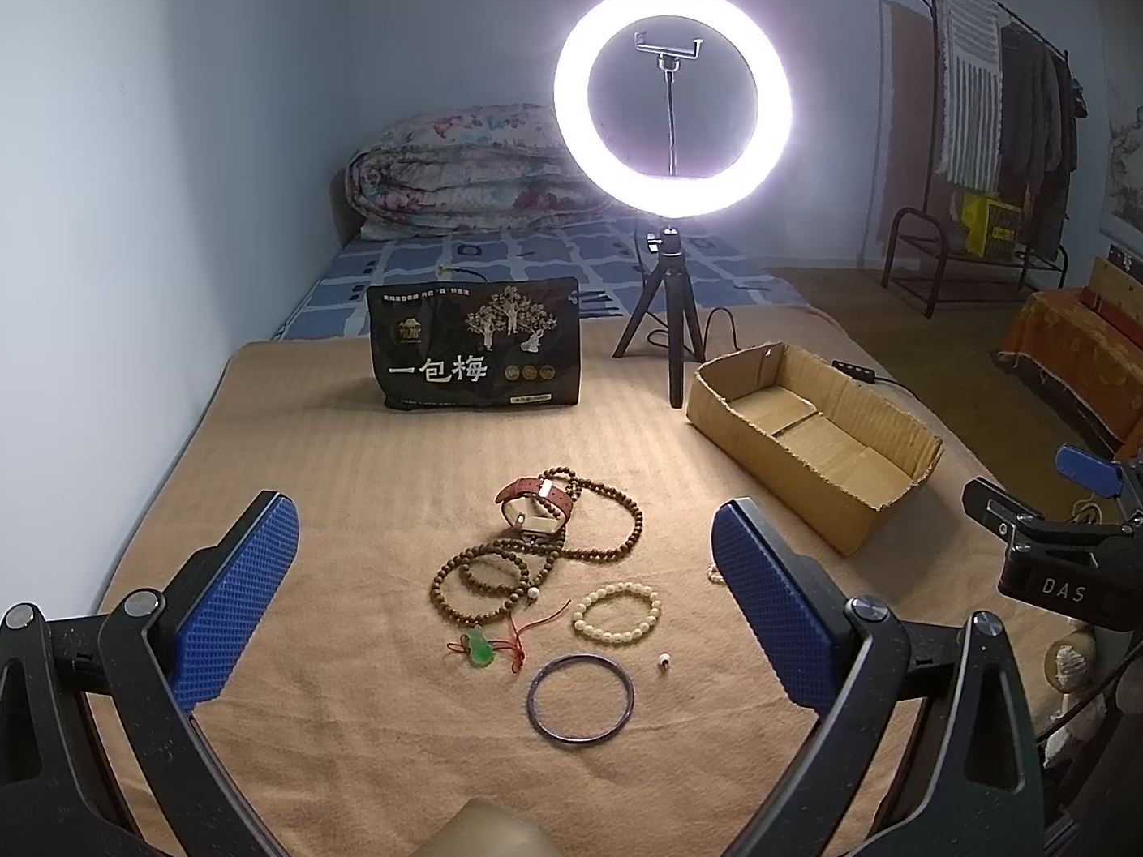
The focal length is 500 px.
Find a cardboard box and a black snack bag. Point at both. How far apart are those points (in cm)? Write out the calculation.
Cardboard box: pixel (839, 454), depth ≈ 44.1 cm
Black snack bag: pixel (479, 344), depth ≈ 55.1 cm
Gap across the image ≈ 40.6 cm
Depth gap = 55.1 − 44.1 = 11.0 cm
Distance = √(gap across the image² + depth gap²) = √(40.6² + 11.0²) = 42.1 cm
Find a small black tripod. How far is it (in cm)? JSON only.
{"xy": [681, 308], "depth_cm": 55.5}
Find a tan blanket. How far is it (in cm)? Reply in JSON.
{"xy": [352, 729], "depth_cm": 25.1}
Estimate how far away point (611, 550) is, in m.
0.375
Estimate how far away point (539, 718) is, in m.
0.260
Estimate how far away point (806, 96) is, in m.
1.519
